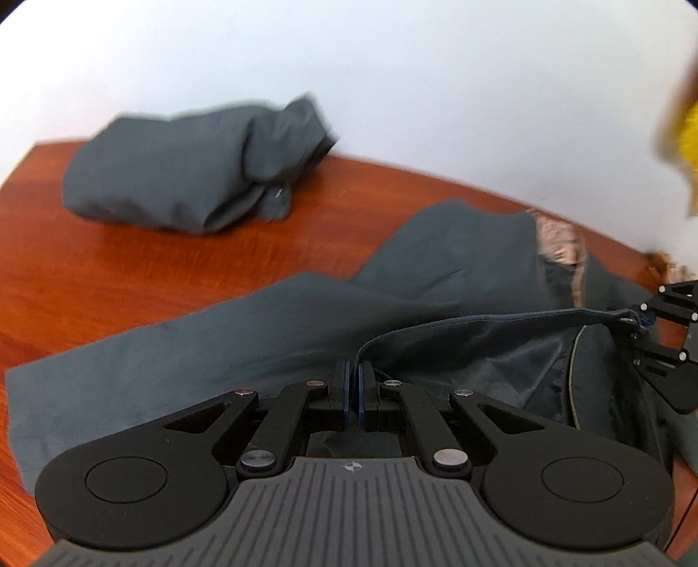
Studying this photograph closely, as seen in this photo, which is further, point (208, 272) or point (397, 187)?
point (397, 187)

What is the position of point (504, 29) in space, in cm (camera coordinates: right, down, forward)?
(17.9, -31.5, 26.7)

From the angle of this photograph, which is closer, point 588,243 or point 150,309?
point 150,309

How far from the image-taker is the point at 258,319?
0.818ft

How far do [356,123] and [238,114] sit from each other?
0.683 ft

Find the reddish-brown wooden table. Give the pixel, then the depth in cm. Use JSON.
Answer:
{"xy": [130, 271], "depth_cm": 28.5}

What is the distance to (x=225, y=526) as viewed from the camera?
4.2cm

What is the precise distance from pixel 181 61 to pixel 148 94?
3.11 inches

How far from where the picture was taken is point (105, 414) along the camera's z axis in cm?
20.0

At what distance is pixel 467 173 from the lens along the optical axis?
0.469 m

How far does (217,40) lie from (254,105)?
0.173 metres

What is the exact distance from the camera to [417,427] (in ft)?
0.251

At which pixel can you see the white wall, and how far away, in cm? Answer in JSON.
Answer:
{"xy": [392, 87], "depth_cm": 36.0}

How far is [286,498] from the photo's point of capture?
5.1 centimetres

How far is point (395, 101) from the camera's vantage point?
0.377 m

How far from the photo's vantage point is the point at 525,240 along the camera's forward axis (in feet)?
1.160

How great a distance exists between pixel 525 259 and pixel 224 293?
32.9 cm

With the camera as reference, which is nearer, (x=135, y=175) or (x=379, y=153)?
(x=135, y=175)

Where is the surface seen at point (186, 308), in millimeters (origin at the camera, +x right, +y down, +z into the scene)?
(-163, 20, 281)
